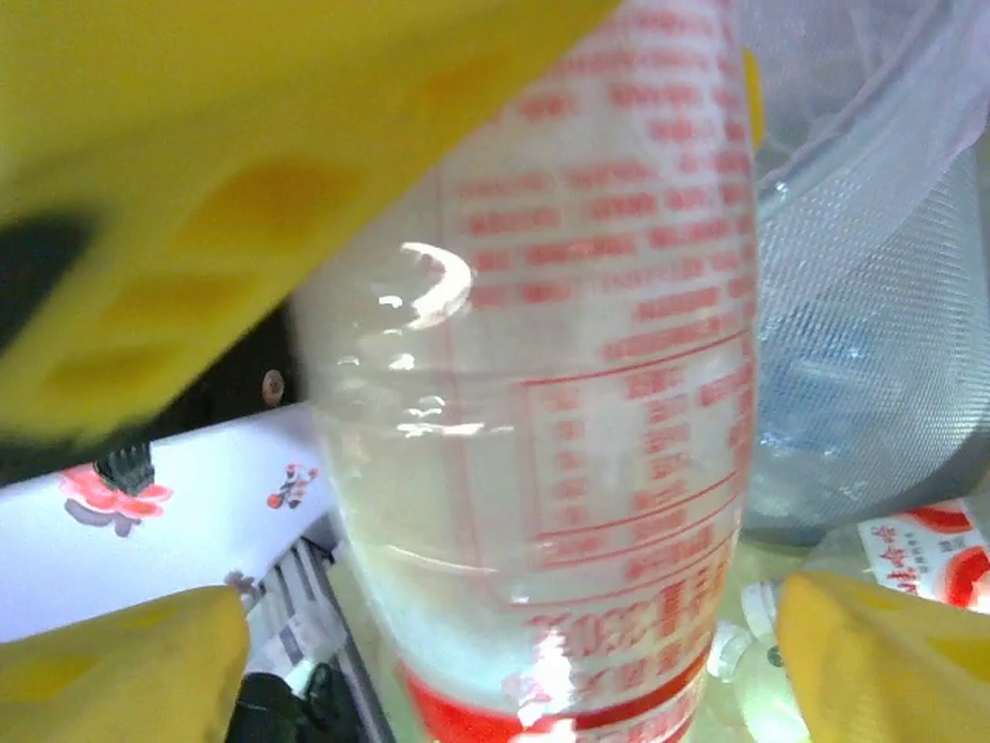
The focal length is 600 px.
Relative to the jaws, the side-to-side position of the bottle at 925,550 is 20.2 centimeters right.
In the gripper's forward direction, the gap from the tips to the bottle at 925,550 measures 15.5 centimeters.
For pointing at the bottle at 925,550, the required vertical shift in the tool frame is down.
